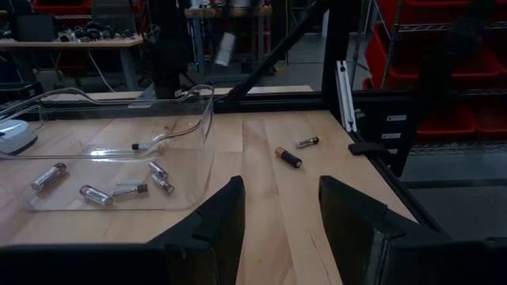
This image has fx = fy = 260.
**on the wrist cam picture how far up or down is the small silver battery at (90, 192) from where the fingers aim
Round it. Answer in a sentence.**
You need 12 centimeters down.

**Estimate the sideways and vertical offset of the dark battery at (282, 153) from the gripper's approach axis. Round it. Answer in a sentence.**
Go 3 centimeters to the right and 10 centimeters down.

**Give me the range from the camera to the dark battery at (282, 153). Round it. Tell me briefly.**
Estimated at 40 centimeters.

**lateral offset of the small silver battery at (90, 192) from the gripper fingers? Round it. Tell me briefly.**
Approximately 23 centimeters to the left.

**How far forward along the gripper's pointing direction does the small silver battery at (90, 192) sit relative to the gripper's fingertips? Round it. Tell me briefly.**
Close to 19 centimeters.

